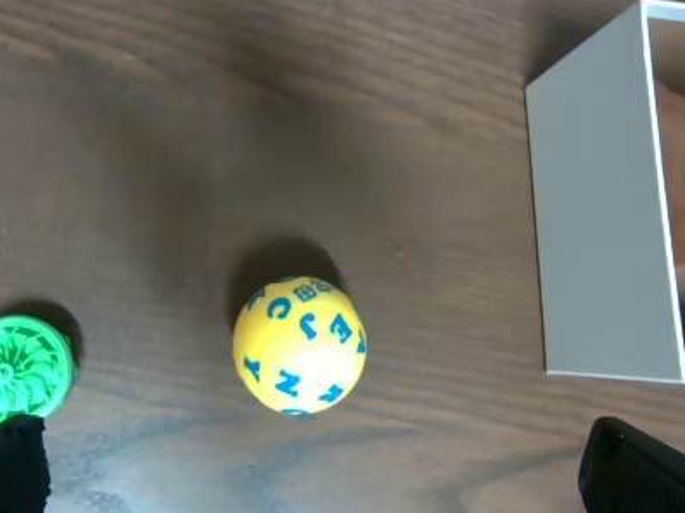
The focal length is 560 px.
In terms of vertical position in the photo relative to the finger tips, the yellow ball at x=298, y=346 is further up.
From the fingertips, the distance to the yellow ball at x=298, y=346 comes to 15 centimetres.
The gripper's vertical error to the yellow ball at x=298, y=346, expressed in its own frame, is 8 centimetres down.
